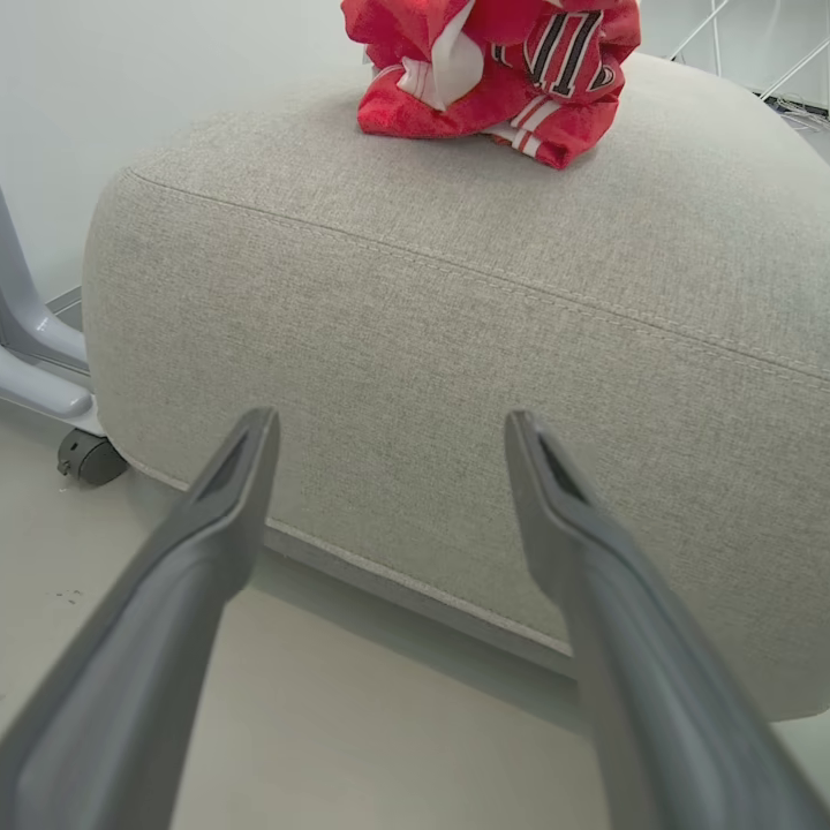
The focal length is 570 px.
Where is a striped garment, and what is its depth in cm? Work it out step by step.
Position in the image: (496, 69)
Edge pixels: (370, 84), (624, 84)
Size in the image = 624 − 370 = 254 px
Actual size ≈ 14.7 cm
Distance = focal length × actual size ÷ size in the image = 570 × 14.7 ÷ 254 = 33.0 cm
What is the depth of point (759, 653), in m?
0.286
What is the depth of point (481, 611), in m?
0.348
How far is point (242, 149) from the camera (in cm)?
32.7
